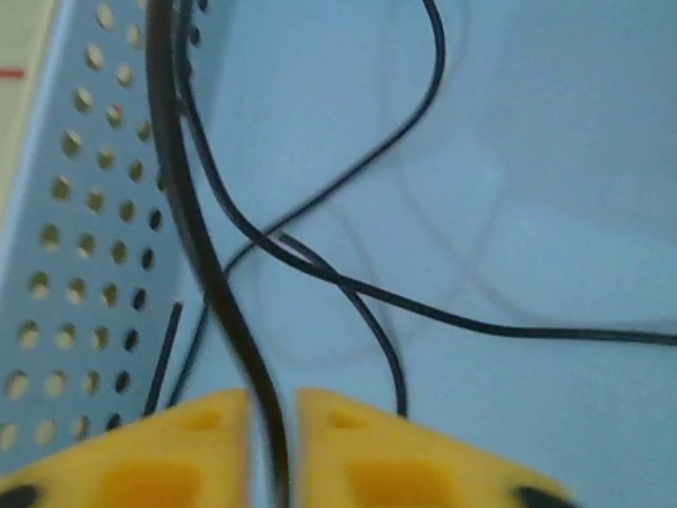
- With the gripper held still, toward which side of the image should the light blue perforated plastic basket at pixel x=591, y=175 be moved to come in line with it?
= left
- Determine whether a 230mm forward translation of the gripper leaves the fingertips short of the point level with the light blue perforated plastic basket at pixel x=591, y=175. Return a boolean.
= false
